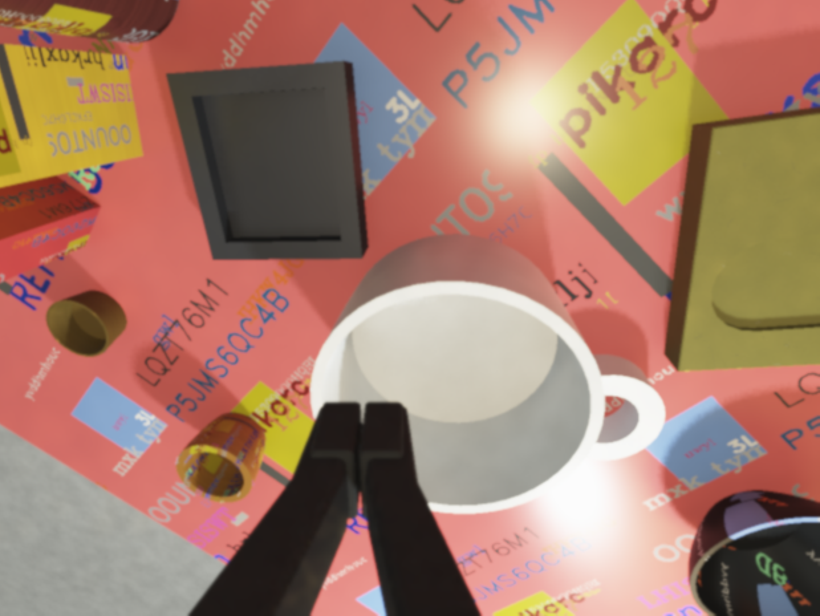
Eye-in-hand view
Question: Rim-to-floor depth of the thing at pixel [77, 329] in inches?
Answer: 0.5

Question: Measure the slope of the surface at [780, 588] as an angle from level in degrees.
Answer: 55

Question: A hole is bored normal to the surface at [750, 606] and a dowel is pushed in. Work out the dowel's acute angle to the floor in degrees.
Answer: 27

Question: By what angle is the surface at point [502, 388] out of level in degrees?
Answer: 0

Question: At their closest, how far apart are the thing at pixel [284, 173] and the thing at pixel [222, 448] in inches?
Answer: 4.2

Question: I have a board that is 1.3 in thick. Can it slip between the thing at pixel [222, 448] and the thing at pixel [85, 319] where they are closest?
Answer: yes

